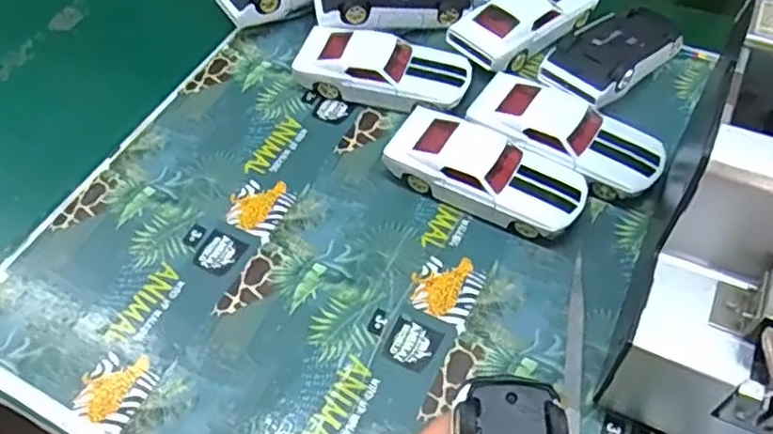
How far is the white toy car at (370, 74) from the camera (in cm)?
48.0
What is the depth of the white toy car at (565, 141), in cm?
43.5
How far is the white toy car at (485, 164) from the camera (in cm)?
42.1
